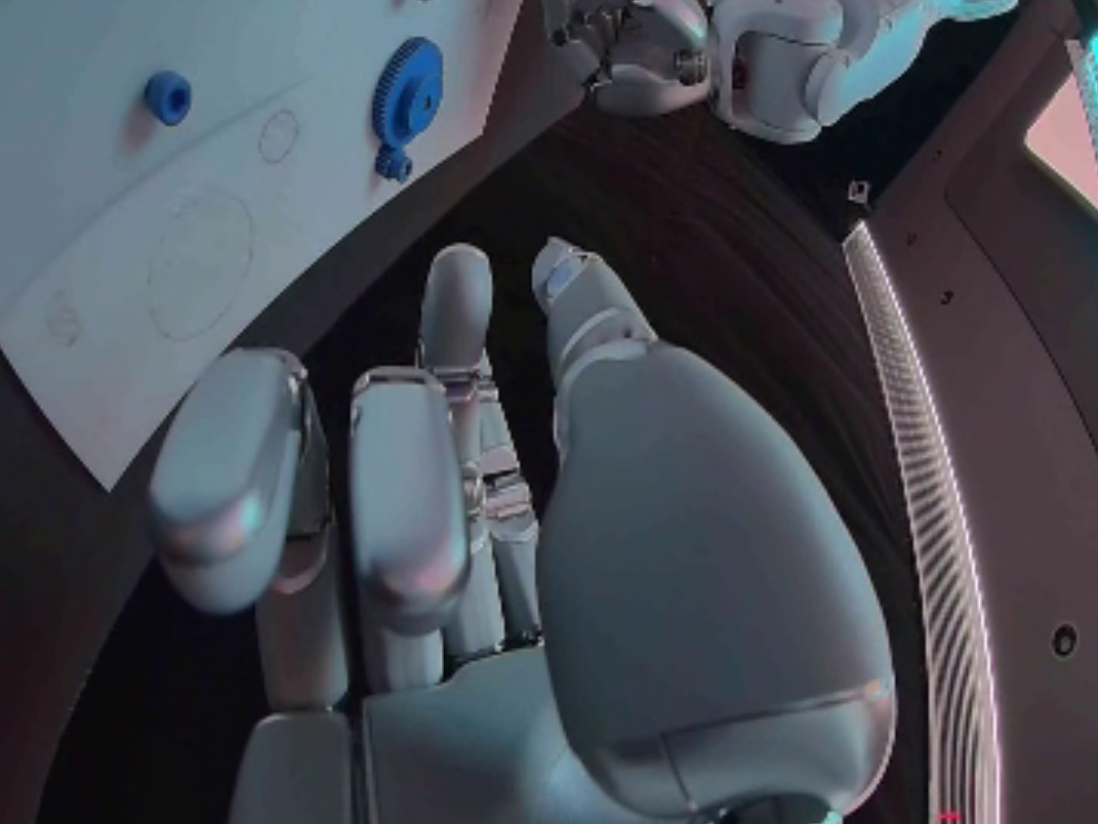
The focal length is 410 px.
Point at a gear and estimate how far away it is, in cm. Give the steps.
Position in the image: (410, 81)
Opposite edges: (375, 170), (432, 40)
Span in the image = √((432 − 375)² + (170 − 40)²) = 142 px
Real span ≈ 7.9 cm
Distance from the camera = focal length × real span ÷ span in the image = 410 × 7.9 ÷ 142 = 22.8 cm
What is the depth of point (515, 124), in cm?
49.2
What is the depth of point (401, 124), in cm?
23.1
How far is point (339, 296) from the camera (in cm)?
31.8
